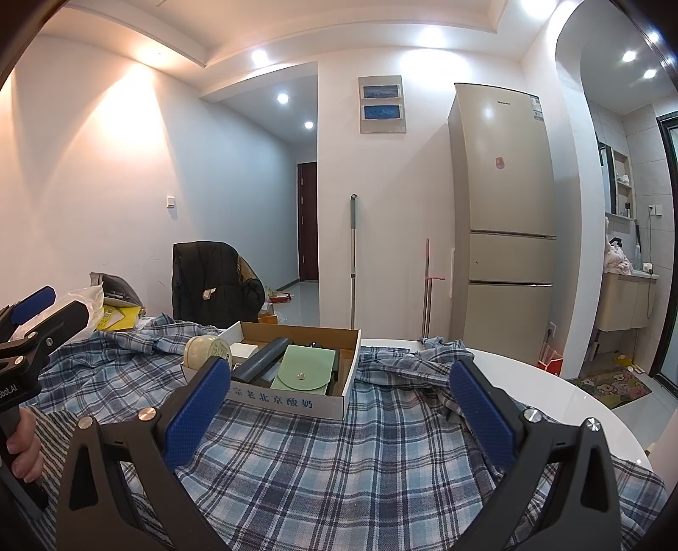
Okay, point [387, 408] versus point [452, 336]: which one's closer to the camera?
Point [387, 408]
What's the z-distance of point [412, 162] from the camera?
1.57 m
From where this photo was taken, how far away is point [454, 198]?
1.49 m
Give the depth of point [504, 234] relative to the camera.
1.08 m
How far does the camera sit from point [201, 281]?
1.52 m
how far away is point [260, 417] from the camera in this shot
0.28 m
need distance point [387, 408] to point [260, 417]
0.16 m
